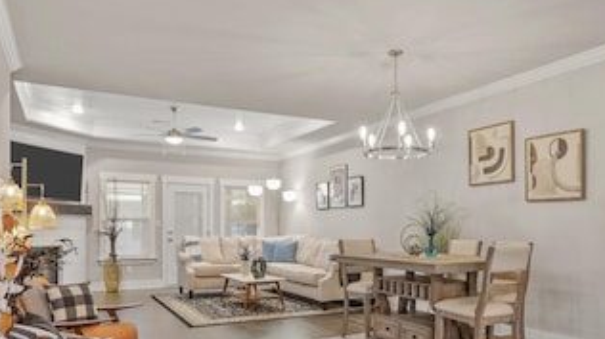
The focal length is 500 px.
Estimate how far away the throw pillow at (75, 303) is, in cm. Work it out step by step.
Edges: (49, 307), (95, 302)
Physical span ≈ 31.8 cm
Span in the image = √((95 − 49)² + (307 − 302)²) = 46 px
Distance = focal length × physical span / span in the image = 500 × 31.8 / 46 = 345.7 cm
